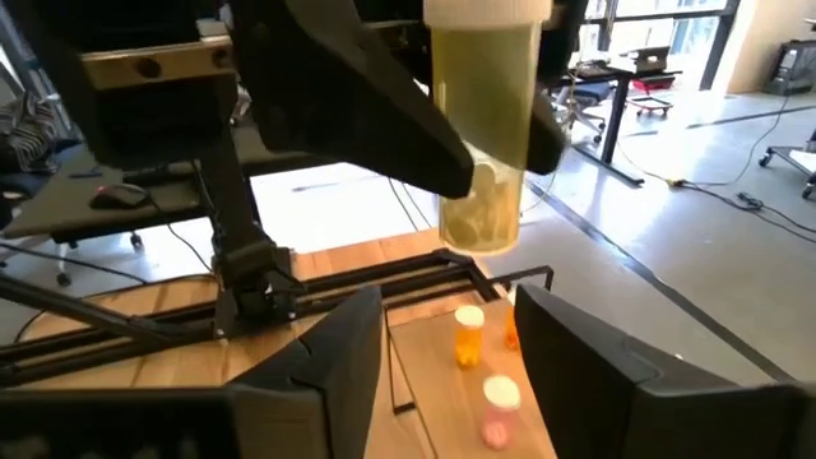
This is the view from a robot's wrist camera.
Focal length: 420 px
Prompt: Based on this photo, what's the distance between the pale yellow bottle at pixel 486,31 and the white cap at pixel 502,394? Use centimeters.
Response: It's about 28 cm.

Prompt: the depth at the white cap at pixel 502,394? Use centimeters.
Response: 31 cm or so.

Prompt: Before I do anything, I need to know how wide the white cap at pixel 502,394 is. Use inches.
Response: Something like 1 in.

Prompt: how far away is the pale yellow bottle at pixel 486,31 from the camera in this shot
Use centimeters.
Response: The camera is 8 cm from the pale yellow bottle at pixel 486,31.

